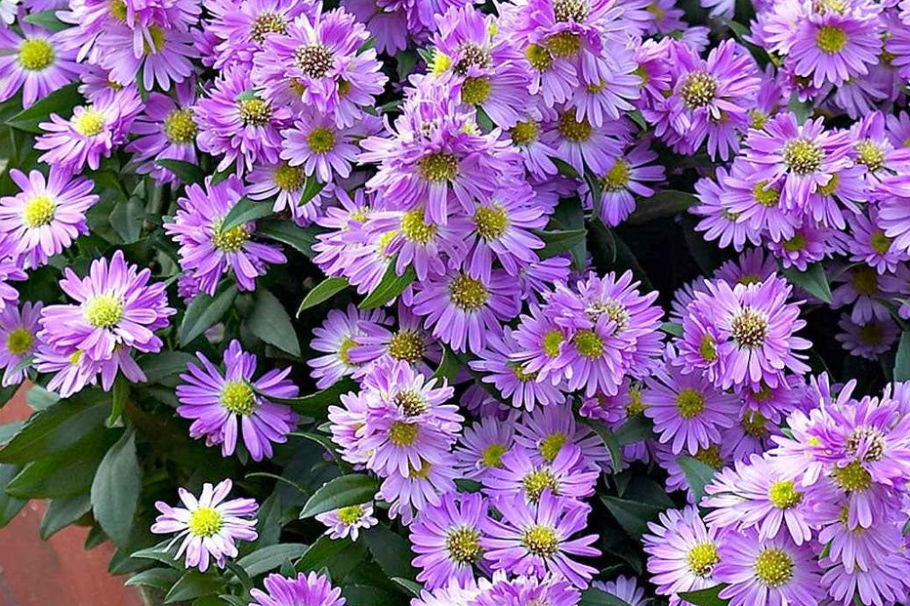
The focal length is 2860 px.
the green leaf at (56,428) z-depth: 0.80 m.
